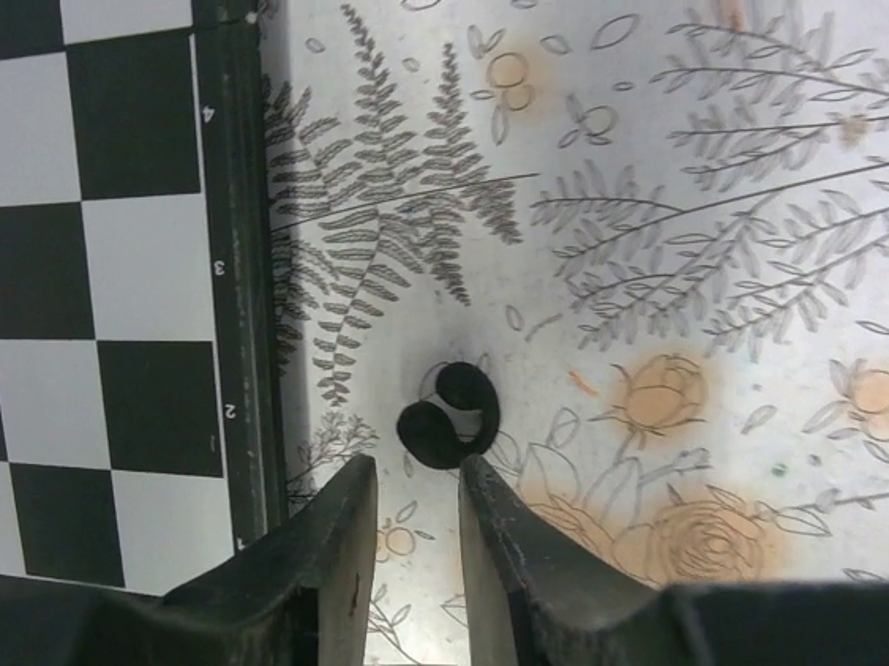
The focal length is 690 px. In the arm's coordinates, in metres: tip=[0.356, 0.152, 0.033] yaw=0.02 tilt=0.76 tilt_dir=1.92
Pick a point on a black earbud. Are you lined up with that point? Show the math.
Black earbud: at (425, 426)
Where the gripper would land, going straight down: (448, 441)
Offset right in the picture: about -0.006 m
Offset up in the picture: about 0.003 m
Picture right, in the arm's axes = (cos(yaw), sin(yaw)) = (cos(0.02), sin(0.02)) = (1.000, 0.020)
Picture up, in the arm's axes = (-sin(yaw), cos(yaw)) = (-0.020, 1.000)
Move = offset right * picture right + offset up * picture up = -0.006 * (1.000, 0.020) + 0.003 * (-0.020, 1.000) = (-0.006, 0.003) m
New position = tip + move = (0.356, 0.152) + (-0.006, 0.003) = (0.350, 0.155) m
Distance to move = sqrt((-0.006)^2 + 0.003^2) = 0.007 m
Lined up (within 0.02 m)? 0.007 < 0.02, so yes
